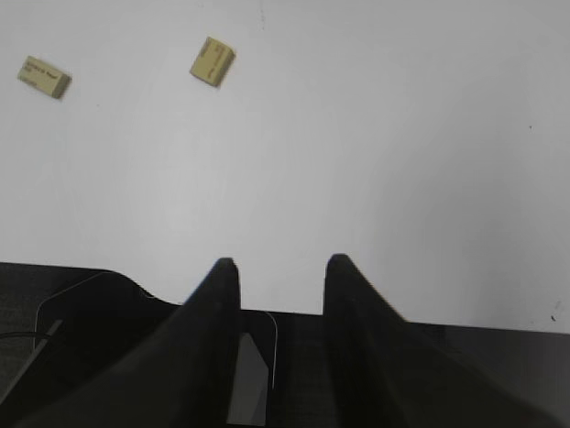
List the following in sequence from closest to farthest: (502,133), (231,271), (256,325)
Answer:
(231,271), (502,133), (256,325)

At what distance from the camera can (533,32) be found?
335mm

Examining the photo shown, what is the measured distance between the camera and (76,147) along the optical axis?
1.173ft

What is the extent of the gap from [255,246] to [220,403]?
0.261 metres

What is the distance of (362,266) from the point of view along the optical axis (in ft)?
1.151

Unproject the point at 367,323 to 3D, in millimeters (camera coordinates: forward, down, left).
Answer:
(86, 21, -15)

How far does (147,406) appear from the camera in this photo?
0.062 meters

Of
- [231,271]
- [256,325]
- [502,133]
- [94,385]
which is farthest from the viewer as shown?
[256,325]

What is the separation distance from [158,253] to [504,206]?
270mm

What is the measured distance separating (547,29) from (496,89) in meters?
0.058

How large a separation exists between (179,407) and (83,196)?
0.334 meters

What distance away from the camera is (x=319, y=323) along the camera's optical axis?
1077mm

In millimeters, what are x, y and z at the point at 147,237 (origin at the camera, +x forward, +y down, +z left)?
(358, 19, 108)

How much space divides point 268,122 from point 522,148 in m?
0.195

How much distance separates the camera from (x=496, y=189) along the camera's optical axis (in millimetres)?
343

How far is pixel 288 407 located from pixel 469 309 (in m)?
0.837

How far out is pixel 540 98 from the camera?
13.31 inches

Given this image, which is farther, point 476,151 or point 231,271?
point 476,151

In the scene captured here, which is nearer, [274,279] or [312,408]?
[274,279]

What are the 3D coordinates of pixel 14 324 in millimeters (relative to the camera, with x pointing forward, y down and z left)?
(1053, 254, 620)

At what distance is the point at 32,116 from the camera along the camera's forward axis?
1.174ft

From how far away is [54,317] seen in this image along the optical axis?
976 mm

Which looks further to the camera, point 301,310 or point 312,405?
point 312,405
